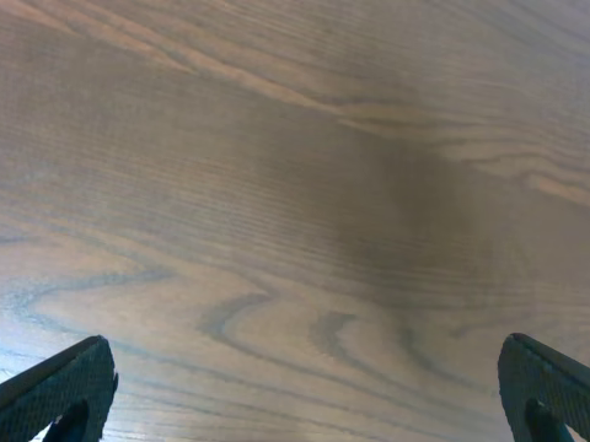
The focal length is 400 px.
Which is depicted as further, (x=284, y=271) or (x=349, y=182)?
(x=349, y=182)

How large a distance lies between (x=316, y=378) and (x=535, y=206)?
0.305 meters

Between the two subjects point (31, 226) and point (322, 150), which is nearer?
point (31, 226)

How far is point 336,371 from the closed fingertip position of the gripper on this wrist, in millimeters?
261

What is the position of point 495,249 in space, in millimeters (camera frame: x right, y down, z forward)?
(207, 30, 407)

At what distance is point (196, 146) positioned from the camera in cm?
34.8

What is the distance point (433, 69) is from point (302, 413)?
1.229 ft

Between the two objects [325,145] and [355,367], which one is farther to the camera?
[325,145]

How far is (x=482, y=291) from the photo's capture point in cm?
39.1

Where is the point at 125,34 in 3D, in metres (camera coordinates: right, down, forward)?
(-0.150, -0.166, 0.354)

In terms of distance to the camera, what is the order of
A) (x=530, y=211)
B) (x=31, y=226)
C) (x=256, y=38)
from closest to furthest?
(x=31, y=226)
(x=256, y=38)
(x=530, y=211)

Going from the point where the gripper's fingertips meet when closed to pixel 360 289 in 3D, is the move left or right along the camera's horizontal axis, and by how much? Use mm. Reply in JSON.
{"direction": "right", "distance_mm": 58}

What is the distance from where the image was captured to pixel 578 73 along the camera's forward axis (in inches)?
19.74

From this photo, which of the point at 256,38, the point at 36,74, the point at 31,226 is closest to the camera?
the point at 31,226

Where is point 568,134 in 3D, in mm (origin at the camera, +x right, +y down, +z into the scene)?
(330, -104, 471)

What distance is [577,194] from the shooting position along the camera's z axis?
45.4 centimetres

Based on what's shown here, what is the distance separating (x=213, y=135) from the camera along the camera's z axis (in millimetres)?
354

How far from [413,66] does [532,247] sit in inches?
9.18

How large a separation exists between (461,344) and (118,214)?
32.6 cm

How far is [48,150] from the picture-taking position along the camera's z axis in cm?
31.5

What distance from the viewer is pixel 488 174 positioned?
16.77 inches

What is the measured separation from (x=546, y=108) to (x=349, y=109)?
10.25 inches

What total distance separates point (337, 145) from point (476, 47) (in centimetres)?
23.1

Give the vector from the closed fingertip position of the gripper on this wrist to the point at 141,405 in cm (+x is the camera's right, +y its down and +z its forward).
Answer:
(-11.4, 10.2, 19.9)

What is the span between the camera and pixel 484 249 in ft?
1.324

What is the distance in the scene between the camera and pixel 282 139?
0.371 meters

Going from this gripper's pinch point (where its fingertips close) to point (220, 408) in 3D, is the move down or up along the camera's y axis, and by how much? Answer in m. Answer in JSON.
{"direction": "down", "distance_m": 0.110}
